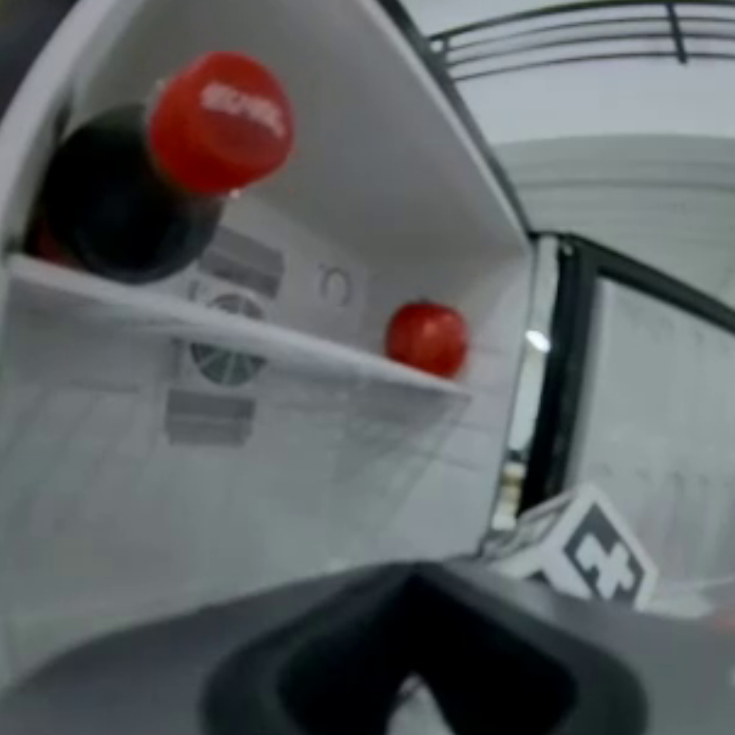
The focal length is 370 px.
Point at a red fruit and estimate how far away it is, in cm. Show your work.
Location: (429, 337)
Edge pixels: (390, 324), (466, 349)
Size in the image = √((466 − 390)² + (349 − 324)²) = 80 px
Real size ≈ 7.2 cm
Distance = focal length × real size / size in the image = 370 × 7.2 / 80 = 33.3 cm
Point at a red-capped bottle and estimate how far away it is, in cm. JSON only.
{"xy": [137, 188], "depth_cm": 8.0}
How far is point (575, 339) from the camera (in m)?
0.336
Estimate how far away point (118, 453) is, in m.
0.243
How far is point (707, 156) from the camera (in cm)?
126.9
